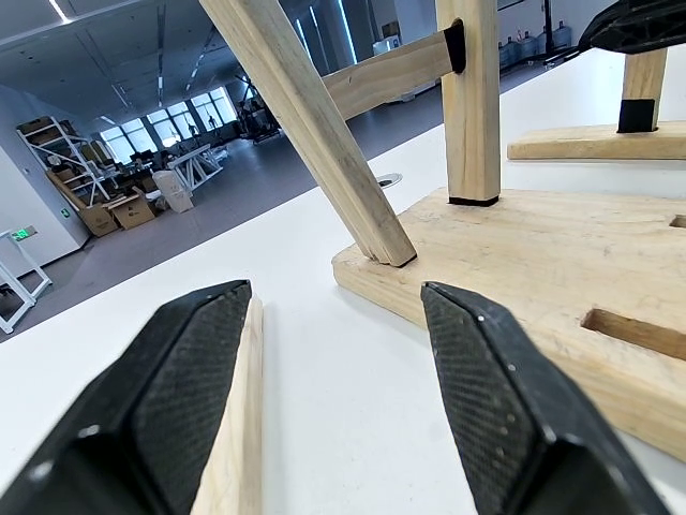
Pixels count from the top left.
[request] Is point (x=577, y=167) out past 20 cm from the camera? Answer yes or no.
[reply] yes
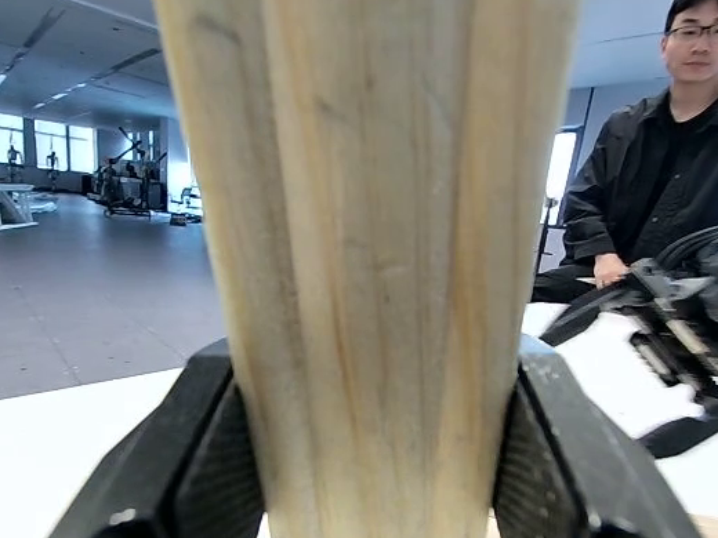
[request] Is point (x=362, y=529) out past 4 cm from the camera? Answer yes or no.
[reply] yes
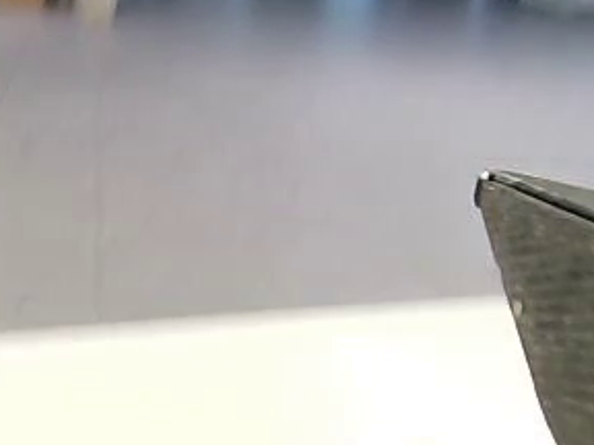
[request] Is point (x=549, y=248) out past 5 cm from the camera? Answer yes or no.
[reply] yes
